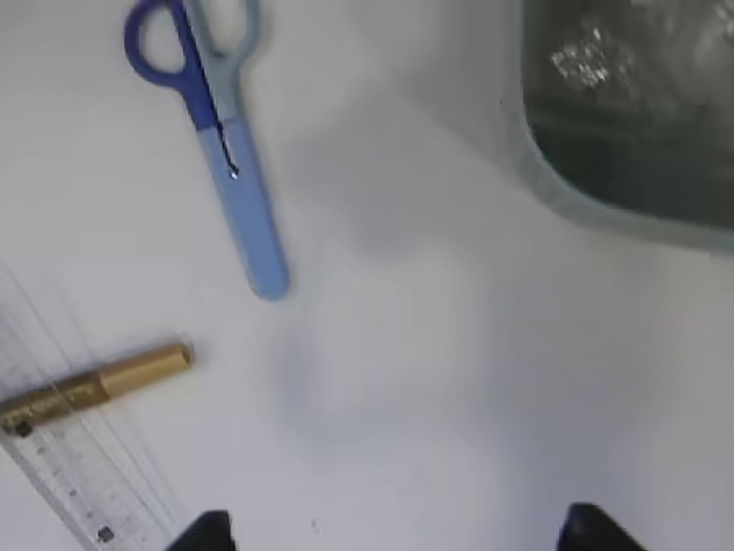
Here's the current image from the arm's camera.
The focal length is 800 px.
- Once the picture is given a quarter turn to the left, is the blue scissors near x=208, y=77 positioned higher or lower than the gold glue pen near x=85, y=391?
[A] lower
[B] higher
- B
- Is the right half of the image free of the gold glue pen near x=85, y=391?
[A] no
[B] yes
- B
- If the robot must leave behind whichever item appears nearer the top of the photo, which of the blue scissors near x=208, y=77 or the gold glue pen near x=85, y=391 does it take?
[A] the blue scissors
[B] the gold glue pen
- B
